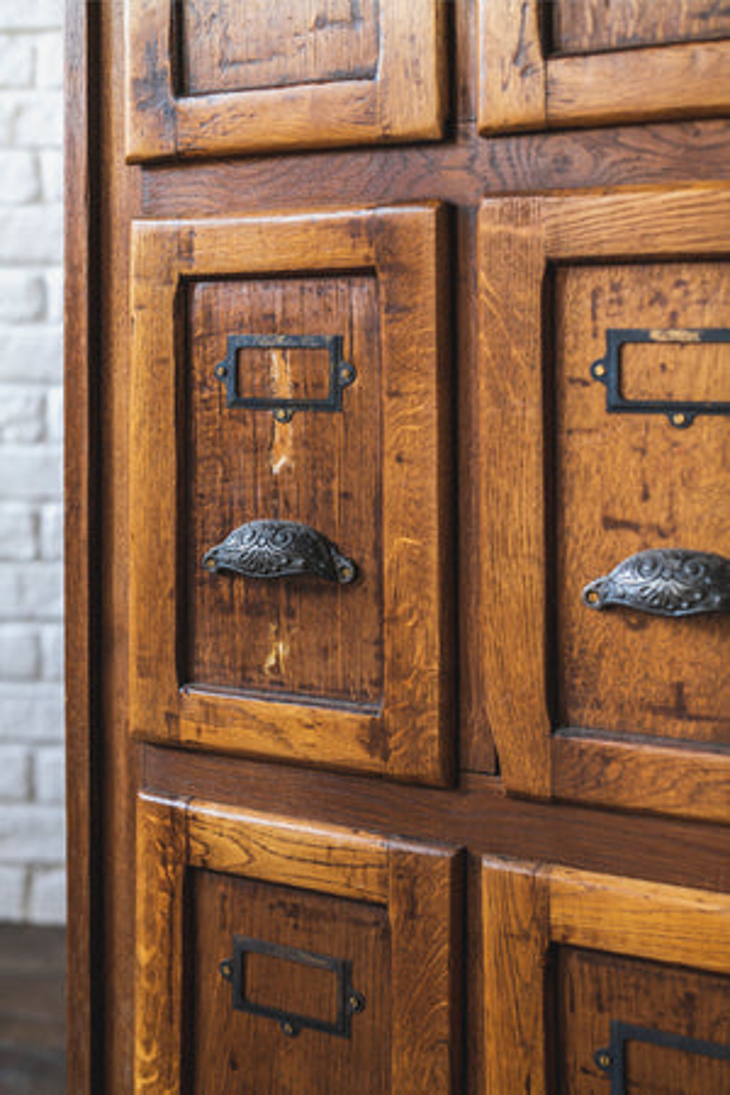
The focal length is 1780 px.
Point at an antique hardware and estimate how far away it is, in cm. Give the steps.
Pixel: (281, 553)
Edge pixels: (205, 553), (354, 563)
Span in pixels = sqrt((354 - 205)^2 + (563 - 553)^2) = 149 px
Physical span ≈ 7.9 cm
Distance = focal length * physical span / span in pixels = 1780 * 7.9 / 149 = 94.4 cm
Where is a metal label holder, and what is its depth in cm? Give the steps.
Pixel: (302, 959)
Edge pixels: (222, 962), (361, 1011)
Span in pixels = sqrt((361 - 222)^2 + (1011 - 962)^2) = 147 px
Physical span ≈ 8.0 cm
Distance = focal length * physical span / span in pixels = 1780 * 8.0 / 147 = 96.9 cm
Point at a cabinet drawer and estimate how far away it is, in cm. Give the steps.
Pixel: (293, 492)
Edge pixels: (283, 220), (302, 760)
Span in pixels = sqrt((302 - 283)^2 + (760 - 220)^2) = 540 px
Physical span ≈ 28.8 cm
Distance = focal length * physical span / span in pixels = 1780 * 28.8 / 540 = 94.9 cm
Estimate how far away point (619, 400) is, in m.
0.878
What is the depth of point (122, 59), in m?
1.001
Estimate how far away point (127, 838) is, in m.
1.034
